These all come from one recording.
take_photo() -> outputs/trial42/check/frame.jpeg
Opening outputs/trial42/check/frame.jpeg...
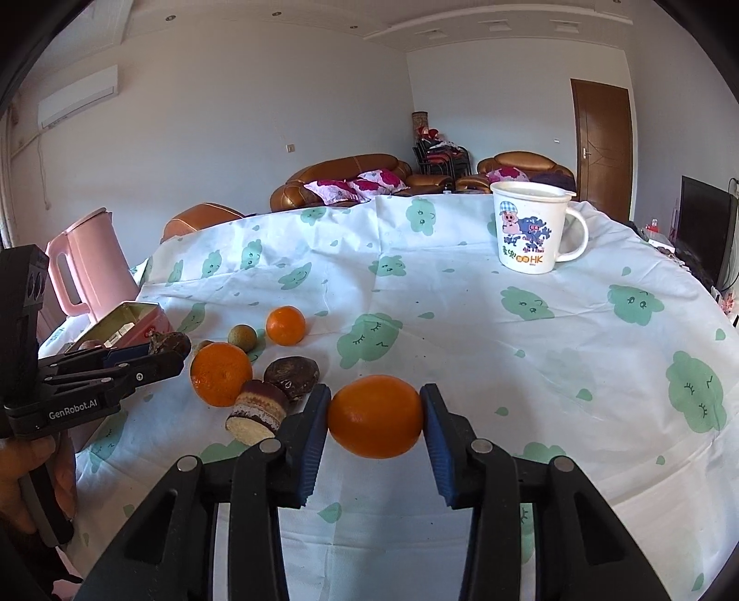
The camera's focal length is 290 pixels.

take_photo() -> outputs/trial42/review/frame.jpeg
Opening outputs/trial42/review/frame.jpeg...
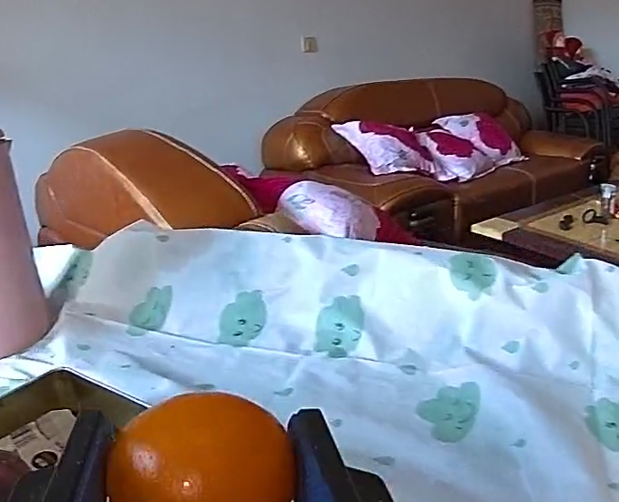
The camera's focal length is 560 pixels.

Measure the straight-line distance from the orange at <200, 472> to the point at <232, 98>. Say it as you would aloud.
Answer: two hundred eighty-six centimetres
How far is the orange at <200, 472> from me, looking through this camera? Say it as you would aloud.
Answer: ten centimetres
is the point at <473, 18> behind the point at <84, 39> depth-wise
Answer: yes
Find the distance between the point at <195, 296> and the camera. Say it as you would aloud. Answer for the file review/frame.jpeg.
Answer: fifty-three centimetres
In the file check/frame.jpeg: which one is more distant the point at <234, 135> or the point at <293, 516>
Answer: the point at <234, 135>
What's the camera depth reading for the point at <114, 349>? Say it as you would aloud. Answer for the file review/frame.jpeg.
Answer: forty-seven centimetres
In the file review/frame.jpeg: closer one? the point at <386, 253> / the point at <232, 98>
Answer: the point at <386, 253>
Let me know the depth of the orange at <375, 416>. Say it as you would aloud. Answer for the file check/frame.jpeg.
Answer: ten centimetres
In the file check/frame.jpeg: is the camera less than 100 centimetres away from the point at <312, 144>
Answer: no
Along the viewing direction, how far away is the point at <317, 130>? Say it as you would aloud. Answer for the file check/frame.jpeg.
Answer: two hundred seventy-two centimetres
